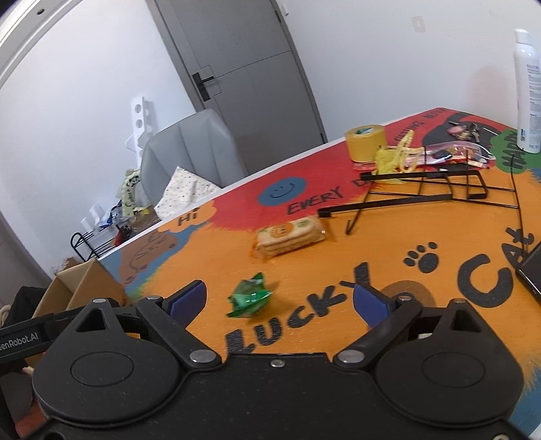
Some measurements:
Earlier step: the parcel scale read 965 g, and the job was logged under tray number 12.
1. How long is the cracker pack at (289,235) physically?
3.5 inches
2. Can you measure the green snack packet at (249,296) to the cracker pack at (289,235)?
4.0 inches
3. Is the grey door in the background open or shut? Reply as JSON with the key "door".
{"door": "shut"}
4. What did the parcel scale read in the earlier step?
965 g
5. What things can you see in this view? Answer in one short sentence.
I can see a small green packet, a beige pack, a yellow roll, a black wire rack, a white bottle, a cardboard box and a grey chair.
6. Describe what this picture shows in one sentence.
A black two-fingered gripper is held over a colourful painted table with paw prints and various small items on it, in a room with white walls and a grey door.
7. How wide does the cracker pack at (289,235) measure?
1.4 inches
